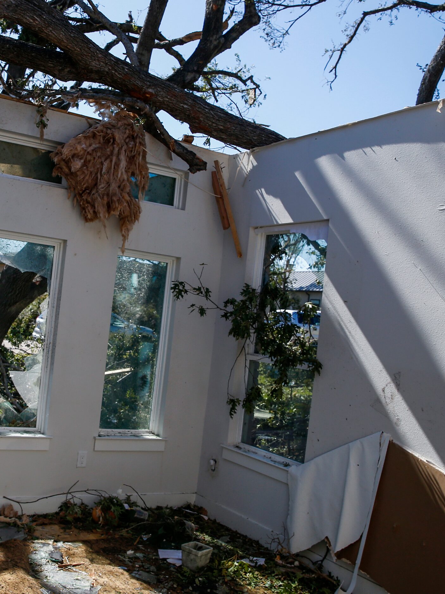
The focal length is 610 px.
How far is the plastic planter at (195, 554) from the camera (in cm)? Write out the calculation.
Edge pixels: (181, 549), (212, 549)
Physical size ≈ 21.1 cm
Size in the image = 212 − 181 = 31 px
Distance = focal length × physical size / size in the image = 610 × 21.1 / 31 = 415.2 cm
